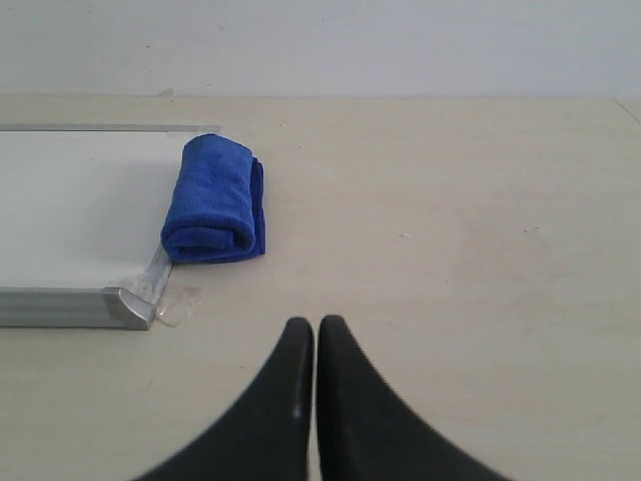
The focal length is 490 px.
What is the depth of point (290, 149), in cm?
54.6
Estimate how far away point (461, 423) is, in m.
0.286
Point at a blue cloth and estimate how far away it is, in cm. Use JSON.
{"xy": [214, 222], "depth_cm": 37.5}
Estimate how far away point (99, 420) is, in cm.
28.9
